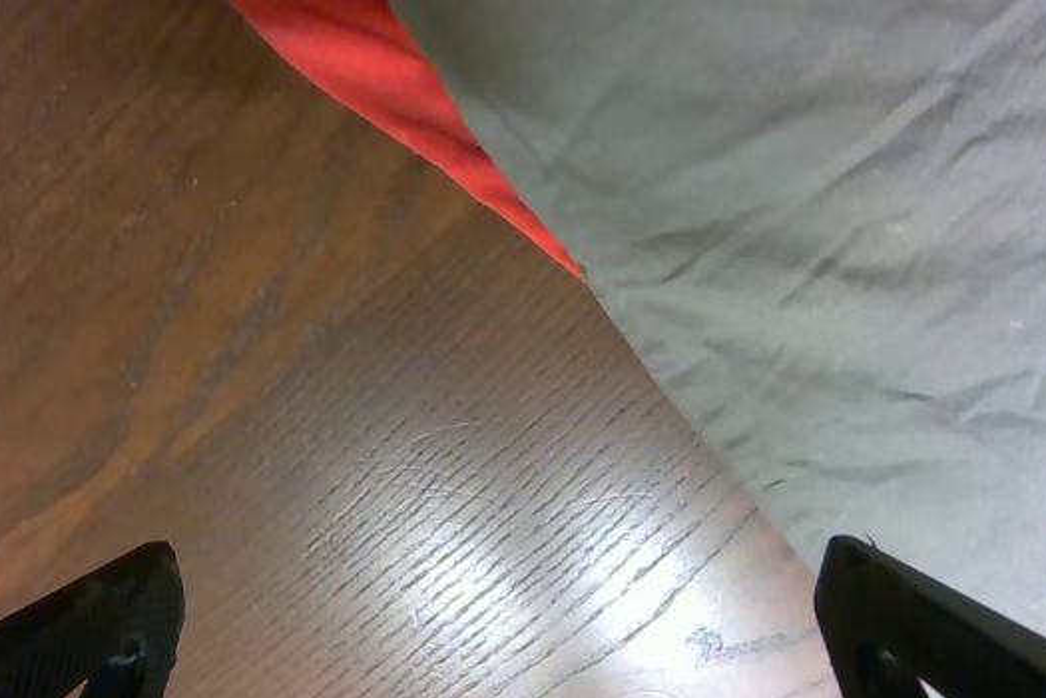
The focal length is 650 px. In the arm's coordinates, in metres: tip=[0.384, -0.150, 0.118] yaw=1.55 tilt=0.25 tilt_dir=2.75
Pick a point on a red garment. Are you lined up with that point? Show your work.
Red garment: at (343, 38)
Where the gripper would land: (461, 387)
Error right in the picture ≈ -0.034 m
Error up in the picture ≈ 0.105 m
Picture right, in the arm's axes = (cos(yaw), sin(yaw)) = (cos(1.55), sin(1.55)) = (0.021, 1.000)
Picture up, in the arm's axes = (-sin(yaw), cos(yaw)) = (-1.000, 0.021)
Move = error right × picture right + error up × picture up = -0.034 × (0.021, 1.000) + 0.105 × (-1.000, 0.021) = (-0.106, -0.032) m
Goal = tip + move = (0.384, -0.150) + (-0.106, -0.032) = (0.278, -0.182) m
Length of the move = √((-0.106)² + (-0.032)²) = 0.111 m
Lined up (within 0.02 m)? 0.111 ≥ 0.02, so no
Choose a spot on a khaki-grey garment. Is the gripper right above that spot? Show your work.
Khaki-grey garment: at (825, 176)
Where the gripper would land: (461, 387)
Error right in the picture ≈ 0.109 m
Error up in the picture ≈ 0.068 m
Picture right, in the arm's axes = (cos(yaw), sin(yaw)) = (cos(1.55), sin(1.55)) = (0.021, 1.000)
Picture up, in the arm's axes = (-sin(yaw), cos(yaw)) = (-1.000, 0.021)
Move = error right × picture right + error up × picture up = 0.109 × (0.021, 1.000) + 0.068 × (-1.000, 0.021) = (-0.066, 0.110) m
Goal = tip + move = (0.384, -0.150) + (-0.066, 0.110) = (0.318, -0.040) m
Length of the move = √((-0.066)² + 0.110²) = 0.128 m
Lined up (within 0.02 m)? 0.128 ≥ 0.02, so no
